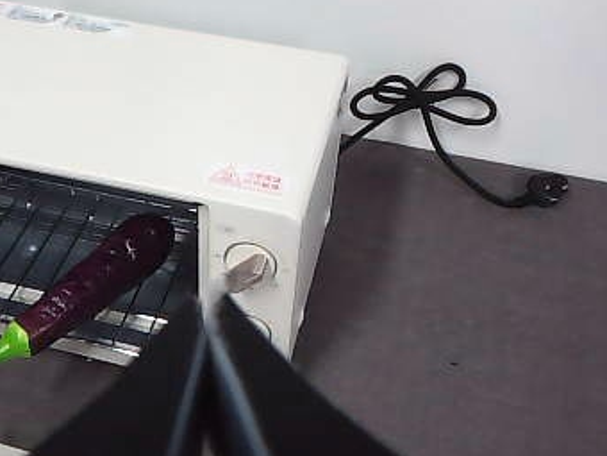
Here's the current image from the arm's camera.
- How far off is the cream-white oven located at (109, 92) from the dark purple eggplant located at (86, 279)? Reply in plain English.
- Looks like 14.6 cm.
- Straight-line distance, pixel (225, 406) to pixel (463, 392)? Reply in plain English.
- approx 61.4 cm
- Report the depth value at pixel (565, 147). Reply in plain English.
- I'd estimate 89.7 cm.
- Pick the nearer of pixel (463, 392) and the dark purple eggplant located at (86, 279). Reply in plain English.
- The dark purple eggplant located at (86, 279) is closer to the camera.
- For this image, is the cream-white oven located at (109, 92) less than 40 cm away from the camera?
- no
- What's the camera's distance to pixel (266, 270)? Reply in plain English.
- It's roughly 55.3 cm from the lens.
